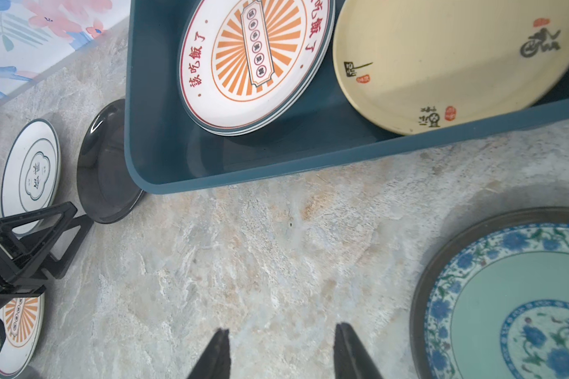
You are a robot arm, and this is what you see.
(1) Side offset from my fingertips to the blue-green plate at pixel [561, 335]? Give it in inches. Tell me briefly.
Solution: About 6.5 inches right.
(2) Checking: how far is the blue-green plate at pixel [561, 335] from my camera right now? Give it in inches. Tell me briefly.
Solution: Depth: 6.4 inches.
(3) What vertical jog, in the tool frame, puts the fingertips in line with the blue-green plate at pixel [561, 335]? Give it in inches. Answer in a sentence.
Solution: It's 2.3 inches down.
